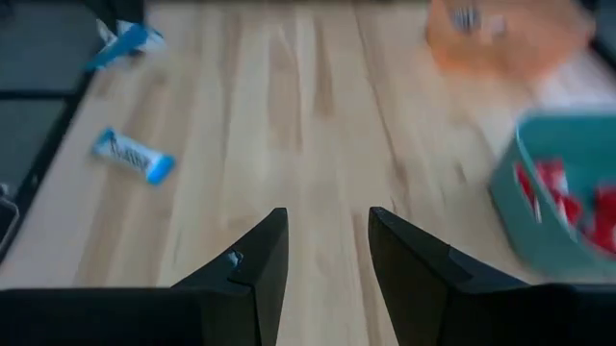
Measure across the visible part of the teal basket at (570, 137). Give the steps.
Physical size ≈ 14.7 cm
Edge pixels: (552, 113), (552, 277)
Size in the image = 277 - 113 = 164 px
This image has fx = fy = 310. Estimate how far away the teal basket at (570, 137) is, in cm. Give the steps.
Depth = focal length · physical size / size in the image = 310 · 14.7 / 164 = 27.8 cm
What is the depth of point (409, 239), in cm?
8.2
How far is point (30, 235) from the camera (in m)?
0.29
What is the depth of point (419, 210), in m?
0.32
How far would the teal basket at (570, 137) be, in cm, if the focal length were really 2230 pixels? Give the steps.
Depth = focal length · physical size / size in the image = 2230 · 14.7 / 164 = 199.9 cm
